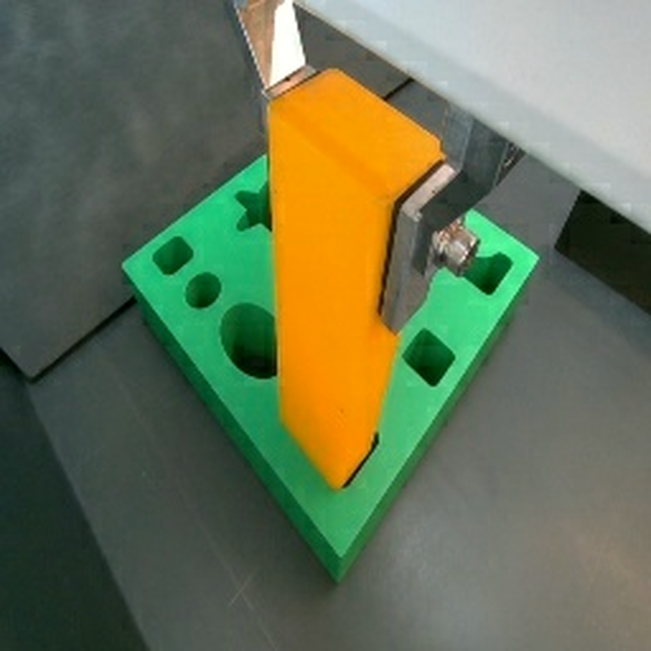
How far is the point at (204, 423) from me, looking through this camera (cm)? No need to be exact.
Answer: Maybe 29cm.
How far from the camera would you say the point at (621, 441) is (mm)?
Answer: 284mm from the camera.
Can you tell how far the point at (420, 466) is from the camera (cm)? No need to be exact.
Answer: Roughly 28cm from the viewpoint.
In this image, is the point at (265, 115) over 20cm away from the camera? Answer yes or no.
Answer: no
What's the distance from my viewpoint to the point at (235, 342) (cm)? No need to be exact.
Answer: The depth is 30cm.
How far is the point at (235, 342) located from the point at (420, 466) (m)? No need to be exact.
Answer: My estimate is 0.15m.
